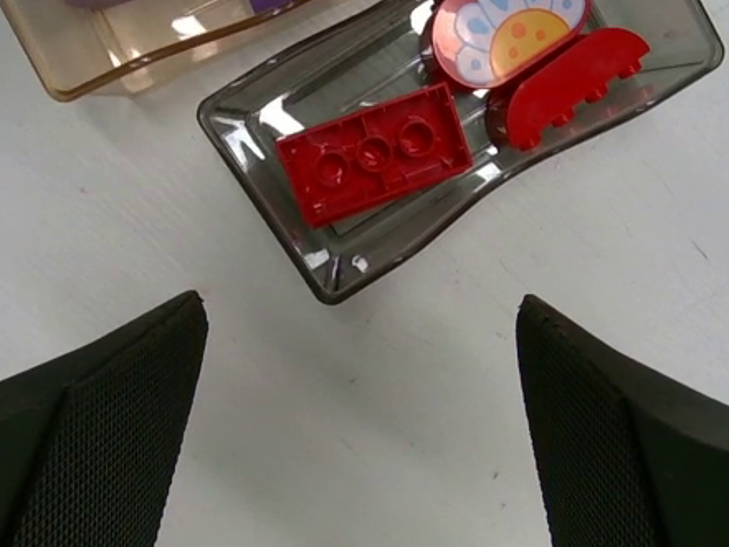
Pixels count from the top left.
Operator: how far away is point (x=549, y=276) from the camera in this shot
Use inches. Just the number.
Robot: 11.3
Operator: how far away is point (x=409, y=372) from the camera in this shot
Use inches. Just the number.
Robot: 11.7
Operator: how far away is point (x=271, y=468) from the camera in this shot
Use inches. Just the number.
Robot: 12.0
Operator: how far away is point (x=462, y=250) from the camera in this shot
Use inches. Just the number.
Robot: 11.2
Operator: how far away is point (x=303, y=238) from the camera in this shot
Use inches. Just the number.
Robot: 9.0
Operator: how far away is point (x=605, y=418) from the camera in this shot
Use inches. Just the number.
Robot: 3.5
